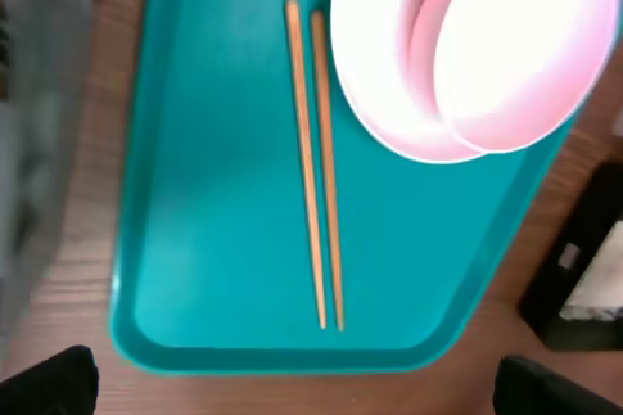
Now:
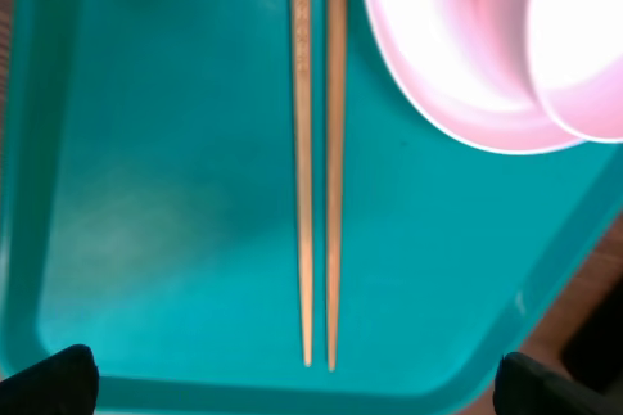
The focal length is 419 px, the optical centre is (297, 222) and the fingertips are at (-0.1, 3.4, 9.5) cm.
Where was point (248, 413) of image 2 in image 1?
[282, 367]
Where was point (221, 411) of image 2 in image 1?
[262, 367]
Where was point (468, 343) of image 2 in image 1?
[440, 305]
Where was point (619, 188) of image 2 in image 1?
[533, 176]
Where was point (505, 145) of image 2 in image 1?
[439, 158]
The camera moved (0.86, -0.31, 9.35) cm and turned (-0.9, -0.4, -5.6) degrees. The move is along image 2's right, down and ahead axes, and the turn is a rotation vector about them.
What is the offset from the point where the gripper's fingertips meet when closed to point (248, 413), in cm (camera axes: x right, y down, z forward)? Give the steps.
In image 1: (282, 367)
Lens distortion: small
Corrected for the turn = (282, 367) rotated by (0.9, 0.4, 5.6) degrees = (271, 358)
Disparity in y = 358 - 413 = -55 px
Pixels from centre = 358 - 222 = 136 px
Depth = (focal length × move down - pixels from centre × move ahead) / disparity = (419 × (-0.31) - 136 × 9.35) / (-55) = (-129.89 - 1271.6) / (-55) = -1401.49 / (-55) = 25.5 cm
Right of the camera = (x - centre x) × depth / focal length = (248 - 297) × 25.5 / 419 = -3.0 cm
Down from the camera = (y - centre y) × depth / focal length = (413 - 222) × 25.5 / 419 = 11.6 cm
From the fingertips = (right, down, depth) - fingertips = (-3.0, 11.6, 25.5) - (-0.1, 3.4, 9.5) = (-2.9, 8.2, 16.0) cm
Would the fingertips close on that exact spot? no
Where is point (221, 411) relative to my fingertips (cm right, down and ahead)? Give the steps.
In image 1: (262, 367)
Lens distortion: small
Corrected for the turn = (262, 367) rotated by (0.9, 0.4, 5.6) degrees = (252, 356)
Disparity in y = 356 - 411 = -55 px
Pixels from centre = 356 - 222 = 134 px
Depth = (focal length × move down - pixels from centre × move ahead) / disparity = (419 × (-0.31) - 134 × 9.35) / (-55) = (-129.89 - 1252.9) / (-55) = -1382.79 / (-55) = 25.1 cm
Right of the camera = (x - centre x) × depth / focal length = (221 - 297) × 25.1 / 419 = -4.6 cm
Down from the camera = (y - centre y) × depth / focal length = (411 - 222) × 25.1 / 419 = 11.3 cm
From the fingertips = (right, down, depth) - fingertips = (-4.6, 11.3, 25.1) - (-0.1, 3.4, 9.5) = (-4.5, 7.9, 15.6) cm
Would the fingertips close on that exact spot? no
